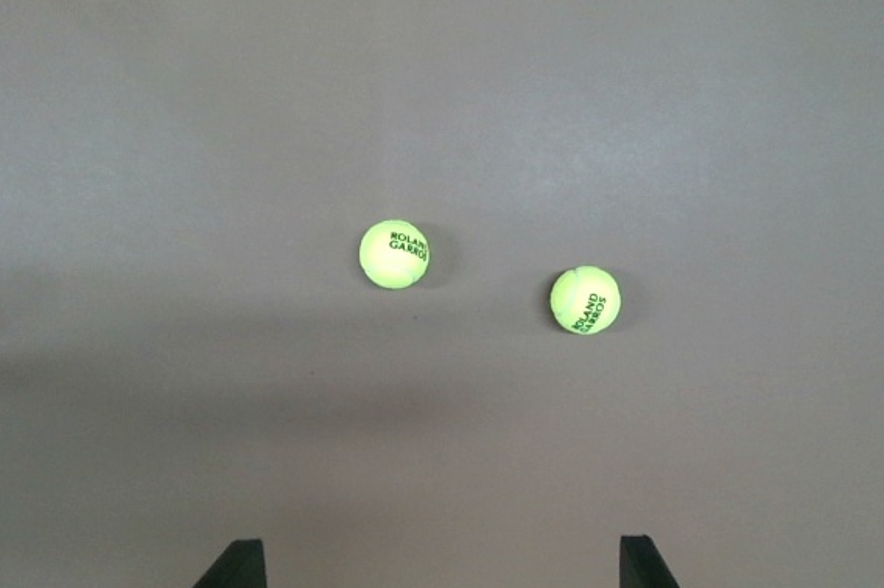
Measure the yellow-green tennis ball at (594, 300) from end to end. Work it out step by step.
Physical span ≈ 6.8 cm
Edge pixels: (550, 300), (620, 300)
Span in the image = 620 - 550 = 70 px
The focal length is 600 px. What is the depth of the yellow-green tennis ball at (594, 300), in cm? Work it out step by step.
Distance from the camera = focal length × physical span / span in the image = 600 × 6.8 / 70 = 58.3 cm
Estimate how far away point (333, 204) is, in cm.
62.7
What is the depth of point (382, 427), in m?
0.668
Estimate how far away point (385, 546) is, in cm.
69.2
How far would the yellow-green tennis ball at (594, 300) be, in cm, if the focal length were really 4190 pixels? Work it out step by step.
Distance from the camera = focal length × physical span / span in the image = 4190 × 6.8 / 70 = 407.0 cm
